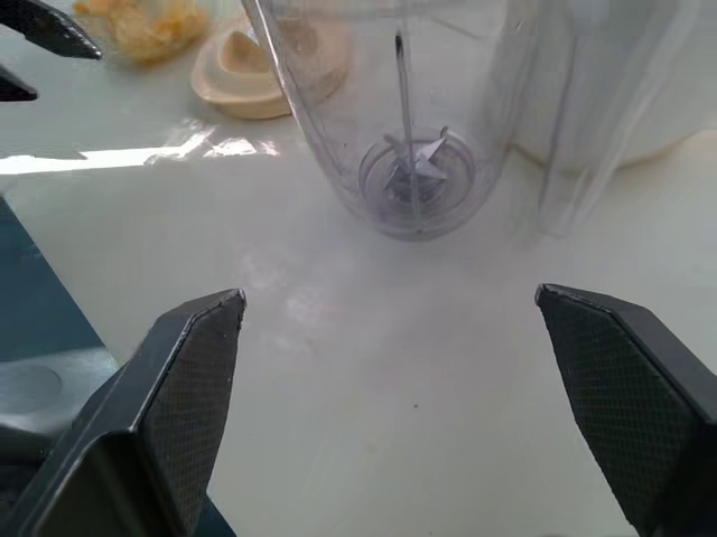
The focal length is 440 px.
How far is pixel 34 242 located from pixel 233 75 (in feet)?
0.689

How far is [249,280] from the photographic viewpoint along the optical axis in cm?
29.5

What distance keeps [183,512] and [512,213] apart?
0.829ft

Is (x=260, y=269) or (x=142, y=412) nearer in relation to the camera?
(x=142, y=412)

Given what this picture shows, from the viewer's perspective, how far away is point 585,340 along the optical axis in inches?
3.25

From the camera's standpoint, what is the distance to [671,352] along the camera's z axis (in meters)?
0.065

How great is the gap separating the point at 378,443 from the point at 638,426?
0.563 feet

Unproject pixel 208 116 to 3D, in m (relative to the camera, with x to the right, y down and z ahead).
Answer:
(-0.123, -0.127, 0.381)

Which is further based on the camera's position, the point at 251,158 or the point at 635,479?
the point at 251,158

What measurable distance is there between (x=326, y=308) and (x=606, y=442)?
208mm

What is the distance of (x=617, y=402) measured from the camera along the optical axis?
0.072 metres

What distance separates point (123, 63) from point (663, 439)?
510mm

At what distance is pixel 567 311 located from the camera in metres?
0.090

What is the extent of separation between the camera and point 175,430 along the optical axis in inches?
2.50

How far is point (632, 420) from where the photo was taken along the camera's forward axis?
68mm

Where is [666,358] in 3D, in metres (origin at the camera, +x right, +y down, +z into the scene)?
(0.046, 0.014, 0.065)

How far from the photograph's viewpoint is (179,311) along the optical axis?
7.9cm

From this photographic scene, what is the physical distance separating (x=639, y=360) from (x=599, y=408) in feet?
0.049

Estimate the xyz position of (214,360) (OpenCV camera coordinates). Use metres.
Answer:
(-0.025, 0.017, 0.080)

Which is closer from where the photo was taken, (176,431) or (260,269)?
(176,431)

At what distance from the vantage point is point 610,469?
0.074 m
